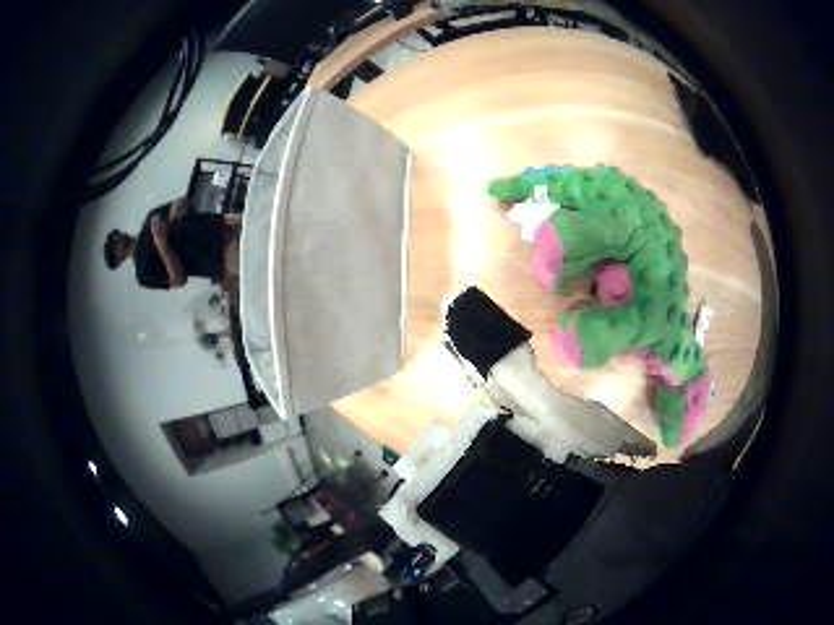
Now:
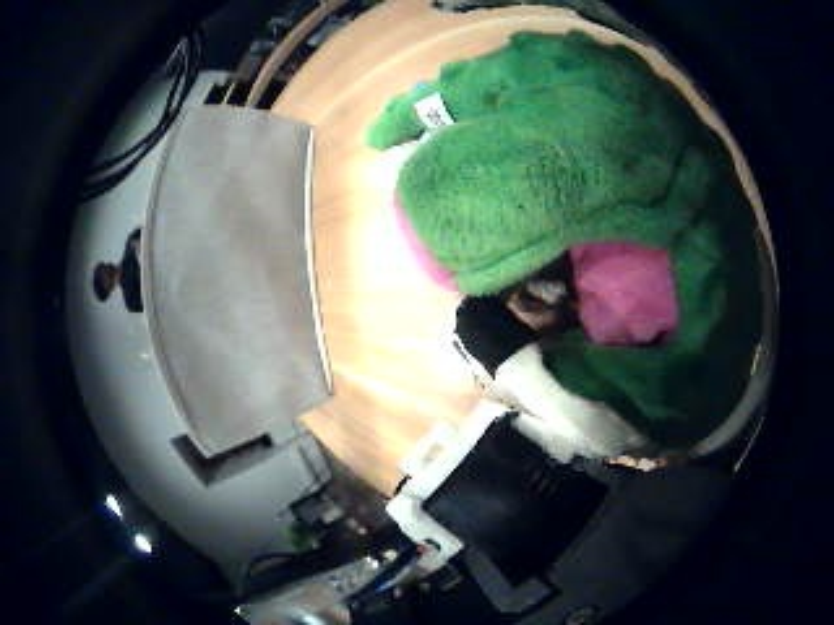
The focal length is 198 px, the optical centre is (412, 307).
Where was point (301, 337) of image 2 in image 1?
[390, 315]
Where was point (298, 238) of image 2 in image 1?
[398, 233]
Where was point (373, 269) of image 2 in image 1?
[473, 265]
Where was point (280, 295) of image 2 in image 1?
[384, 276]
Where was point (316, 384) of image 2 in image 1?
[394, 355]
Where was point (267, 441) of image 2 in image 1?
[256, 437]
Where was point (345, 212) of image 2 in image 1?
[449, 223]
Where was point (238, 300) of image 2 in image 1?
[357, 273]
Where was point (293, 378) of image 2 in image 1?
[380, 348]
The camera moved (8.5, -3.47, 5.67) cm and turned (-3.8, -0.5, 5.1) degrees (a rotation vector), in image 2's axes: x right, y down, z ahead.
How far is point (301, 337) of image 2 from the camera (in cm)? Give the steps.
Match in image 1: (390, 315)
Lens distortion: too large to triangulate
Estimated depth ≈ 17.3 cm
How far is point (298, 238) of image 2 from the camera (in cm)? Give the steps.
Match in image 1: (398, 233)
Lens distortion: too large to triangulate
Estimated depth ≈ 16.4 cm
